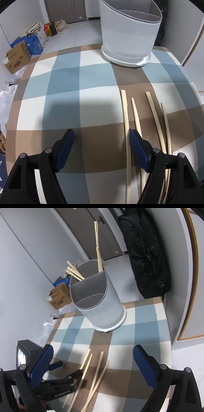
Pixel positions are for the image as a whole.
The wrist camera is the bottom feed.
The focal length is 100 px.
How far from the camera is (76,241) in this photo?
78.53 inches

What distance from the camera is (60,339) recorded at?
35.0cm

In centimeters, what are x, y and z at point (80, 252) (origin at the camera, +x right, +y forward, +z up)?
(-52.0, 218.8, 145.9)

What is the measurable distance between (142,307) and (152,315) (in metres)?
0.046

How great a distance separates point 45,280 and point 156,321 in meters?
1.420

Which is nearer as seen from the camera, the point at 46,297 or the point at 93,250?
the point at 46,297

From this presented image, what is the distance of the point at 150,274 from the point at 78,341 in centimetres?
36.7

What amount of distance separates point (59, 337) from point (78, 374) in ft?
0.653

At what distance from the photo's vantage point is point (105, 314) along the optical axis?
0.240m

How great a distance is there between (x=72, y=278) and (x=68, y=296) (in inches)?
37.92

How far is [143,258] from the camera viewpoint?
31.4cm

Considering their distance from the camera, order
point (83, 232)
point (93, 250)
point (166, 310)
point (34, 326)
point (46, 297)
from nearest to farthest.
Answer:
point (166, 310) < point (34, 326) < point (46, 297) < point (83, 232) < point (93, 250)

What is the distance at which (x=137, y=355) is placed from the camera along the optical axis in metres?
0.094

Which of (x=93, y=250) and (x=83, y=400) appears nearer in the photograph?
(x=83, y=400)

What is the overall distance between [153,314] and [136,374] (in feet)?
0.533

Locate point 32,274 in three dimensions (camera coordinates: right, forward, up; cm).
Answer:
(-88.6, 101.2, 48.9)

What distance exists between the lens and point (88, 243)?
207.3 cm

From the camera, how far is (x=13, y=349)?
25.79 inches

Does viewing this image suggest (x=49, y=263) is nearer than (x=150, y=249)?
No

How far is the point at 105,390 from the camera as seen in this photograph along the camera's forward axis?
0.165m

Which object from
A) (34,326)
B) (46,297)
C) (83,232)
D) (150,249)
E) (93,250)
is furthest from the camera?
(93,250)

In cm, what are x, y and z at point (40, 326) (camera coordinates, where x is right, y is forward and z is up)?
(-73.6, 104.1, -18.9)

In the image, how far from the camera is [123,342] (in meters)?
0.239
